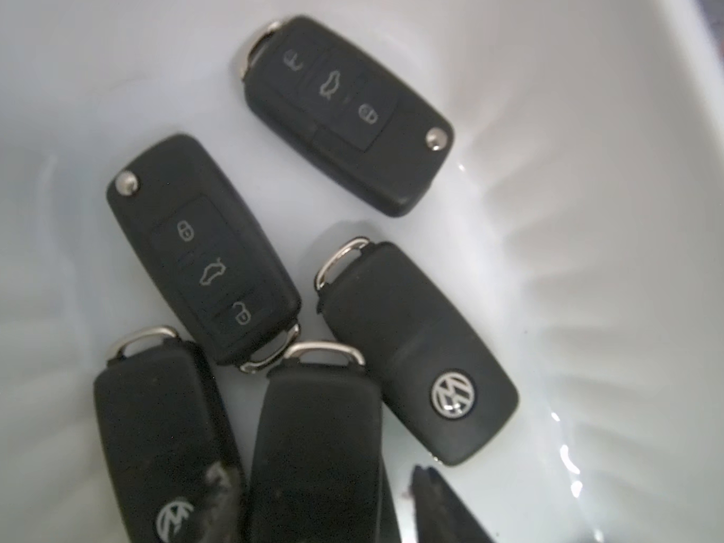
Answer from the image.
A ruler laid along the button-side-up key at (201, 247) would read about 63 millimetres.
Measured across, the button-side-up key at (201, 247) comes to 33 millimetres.
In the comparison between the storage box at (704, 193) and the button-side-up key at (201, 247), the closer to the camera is the storage box.
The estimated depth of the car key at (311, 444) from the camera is 91 millimetres.
